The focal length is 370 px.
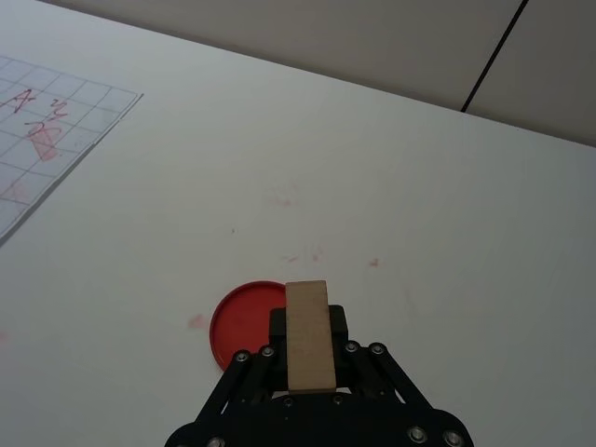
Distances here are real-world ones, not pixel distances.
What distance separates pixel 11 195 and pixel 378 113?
12.87 inches

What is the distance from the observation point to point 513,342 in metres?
0.254

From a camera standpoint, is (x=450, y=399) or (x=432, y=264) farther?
(x=432, y=264)

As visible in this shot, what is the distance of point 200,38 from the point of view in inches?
16.34

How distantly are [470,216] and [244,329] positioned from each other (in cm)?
21.4

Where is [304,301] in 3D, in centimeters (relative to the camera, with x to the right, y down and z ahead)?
(0.2, 3.2, 15.3)

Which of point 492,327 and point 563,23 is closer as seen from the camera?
point 492,327

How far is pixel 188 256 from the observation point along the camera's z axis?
259mm

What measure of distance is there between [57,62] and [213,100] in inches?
6.30

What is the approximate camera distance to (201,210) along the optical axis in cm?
28.3

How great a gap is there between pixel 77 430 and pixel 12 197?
178 mm

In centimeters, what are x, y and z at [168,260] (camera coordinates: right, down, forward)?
(-9.2, 2.6, 25.5)

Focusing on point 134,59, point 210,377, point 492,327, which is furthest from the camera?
point 134,59

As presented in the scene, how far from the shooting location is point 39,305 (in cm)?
22.6

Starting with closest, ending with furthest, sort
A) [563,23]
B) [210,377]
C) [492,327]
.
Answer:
[210,377] < [492,327] < [563,23]

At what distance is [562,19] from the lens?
31.9cm

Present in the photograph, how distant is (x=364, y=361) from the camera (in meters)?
0.137

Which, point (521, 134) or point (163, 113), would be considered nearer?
point (163, 113)

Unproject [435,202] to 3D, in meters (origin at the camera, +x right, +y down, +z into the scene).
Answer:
(0.118, -0.018, 0.317)

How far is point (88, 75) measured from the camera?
35.3 cm

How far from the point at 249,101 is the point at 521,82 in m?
0.276

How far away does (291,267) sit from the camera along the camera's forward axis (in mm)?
265

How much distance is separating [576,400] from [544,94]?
0.290 m
